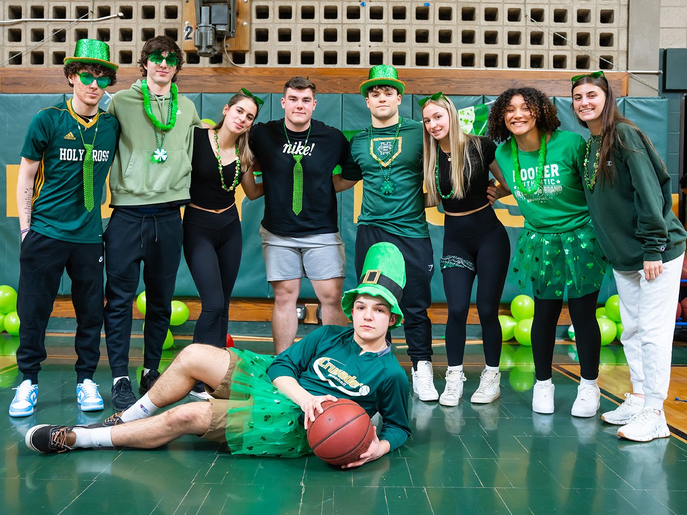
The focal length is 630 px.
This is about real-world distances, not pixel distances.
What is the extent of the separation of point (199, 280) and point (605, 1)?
5364 mm

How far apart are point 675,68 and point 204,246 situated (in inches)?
231

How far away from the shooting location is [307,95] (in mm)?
3633

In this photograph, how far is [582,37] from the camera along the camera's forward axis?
6.63 m

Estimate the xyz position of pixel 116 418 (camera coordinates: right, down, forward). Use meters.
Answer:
(-1.03, 0.73, 2.85)

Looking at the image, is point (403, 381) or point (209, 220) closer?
point (403, 381)

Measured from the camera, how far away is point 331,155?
380 centimetres

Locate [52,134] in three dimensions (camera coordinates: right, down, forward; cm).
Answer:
(-151, -64, 327)

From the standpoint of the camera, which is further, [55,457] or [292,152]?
[292,152]

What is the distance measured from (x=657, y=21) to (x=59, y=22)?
6104 millimetres

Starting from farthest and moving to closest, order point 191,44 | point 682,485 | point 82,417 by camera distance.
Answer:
1. point 191,44
2. point 82,417
3. point 682,485

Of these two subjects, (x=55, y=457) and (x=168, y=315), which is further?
(x=168, y=315)

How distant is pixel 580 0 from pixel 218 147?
472 cm

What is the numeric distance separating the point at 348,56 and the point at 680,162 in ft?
13.0

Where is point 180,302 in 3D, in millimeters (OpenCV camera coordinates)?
(-1557, 433, 6037)

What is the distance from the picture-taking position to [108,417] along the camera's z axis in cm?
332

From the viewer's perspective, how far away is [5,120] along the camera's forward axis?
6.30 metres

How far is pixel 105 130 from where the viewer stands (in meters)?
3.40

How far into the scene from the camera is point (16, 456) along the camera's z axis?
269 cm

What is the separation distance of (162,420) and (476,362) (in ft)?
10.0

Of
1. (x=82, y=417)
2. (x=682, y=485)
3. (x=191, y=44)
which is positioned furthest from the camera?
(x=191, y=44)

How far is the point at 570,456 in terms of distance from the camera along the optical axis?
2841mm

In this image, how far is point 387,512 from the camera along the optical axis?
2.19m
